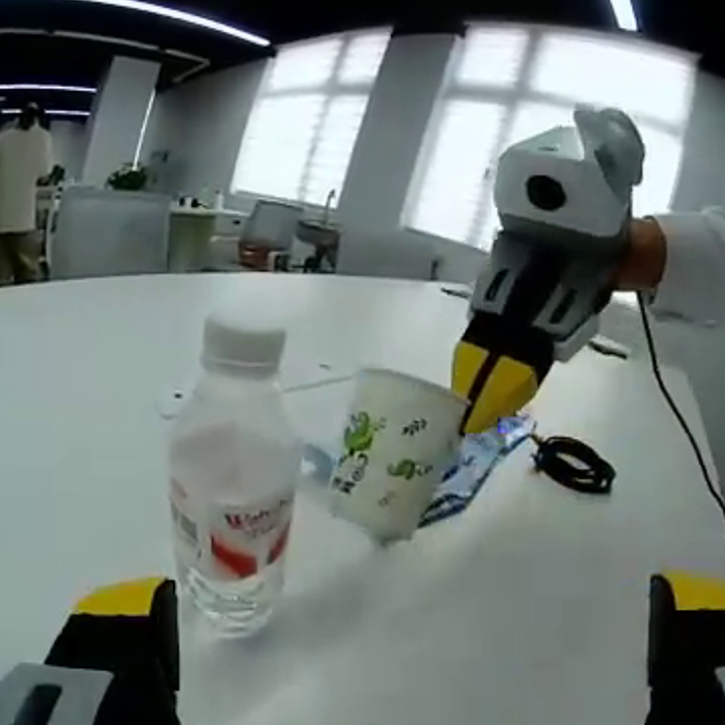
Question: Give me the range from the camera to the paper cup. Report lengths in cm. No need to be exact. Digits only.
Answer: 21

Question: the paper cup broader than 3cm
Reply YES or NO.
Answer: YES

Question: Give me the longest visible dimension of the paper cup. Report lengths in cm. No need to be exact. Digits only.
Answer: 8

